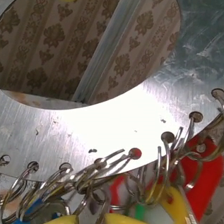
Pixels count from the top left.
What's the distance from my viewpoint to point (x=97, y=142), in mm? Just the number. 92
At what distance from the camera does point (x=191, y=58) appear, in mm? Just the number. 102
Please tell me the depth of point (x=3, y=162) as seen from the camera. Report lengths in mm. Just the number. 93
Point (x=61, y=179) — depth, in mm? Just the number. 88
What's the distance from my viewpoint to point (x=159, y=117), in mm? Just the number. 93
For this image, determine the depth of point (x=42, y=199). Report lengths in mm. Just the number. 91
